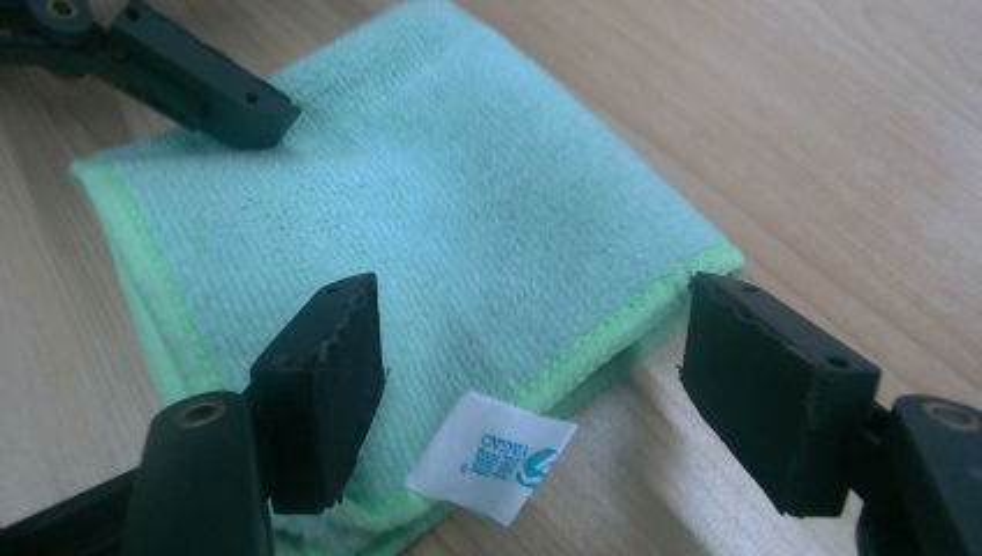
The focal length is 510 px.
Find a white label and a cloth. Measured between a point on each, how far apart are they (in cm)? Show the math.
White label: at (489, 457), depth ≈ 10.8 cm
Cloth: at (441, 221), depth ≈ 11.6 cm
Offset in the image plane ≈ 5.3 cm
Depth offset = 11.6 - 10.8 = 0.8 cm
Distance = √(offset in the image plane² + depth offset²) = √(5.3² + 0.8²) = 5.4 cm
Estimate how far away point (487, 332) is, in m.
0.117
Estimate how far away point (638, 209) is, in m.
0.124
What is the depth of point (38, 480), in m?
0.124
